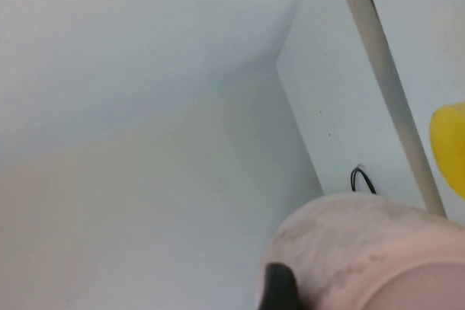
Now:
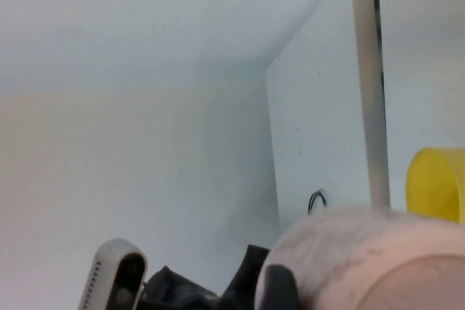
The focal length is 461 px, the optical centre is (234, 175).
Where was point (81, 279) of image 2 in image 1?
[154, 307]
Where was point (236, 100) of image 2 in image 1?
[254, 99]
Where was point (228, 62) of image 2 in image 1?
[236, 65]
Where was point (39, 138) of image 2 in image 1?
[81, 186]
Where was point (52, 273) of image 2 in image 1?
[127, 309]
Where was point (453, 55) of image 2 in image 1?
[449, 2]
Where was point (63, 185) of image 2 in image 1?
[115, 224]
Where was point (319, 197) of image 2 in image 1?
[358, 173]
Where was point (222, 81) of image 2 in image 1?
[236, 85]
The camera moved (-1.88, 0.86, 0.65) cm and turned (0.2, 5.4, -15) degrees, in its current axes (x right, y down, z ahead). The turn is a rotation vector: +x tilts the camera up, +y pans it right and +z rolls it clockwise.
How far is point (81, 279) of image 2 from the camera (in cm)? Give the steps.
In image 1: (154, 307)
Lens distortion: small
Corrected for the turn = (154, 307) rotated by (-0.2, -5.4, 15) degrees = (76, 280)
Shift in x = 76 - 81 = -5 px, too small to triangulate
Depth by eye: about 125.5 cm
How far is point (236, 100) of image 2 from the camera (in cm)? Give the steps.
In image 1: (254, 99)
Lens distortion: small
Corrected for the turn = (254, 99) rotated by (-0.2, -5.4, 15) degrees = (230, 103)
Shift in x = 230 - 236 = -6 px, too small to triangulate
Depth by eye: about 139.1 cm
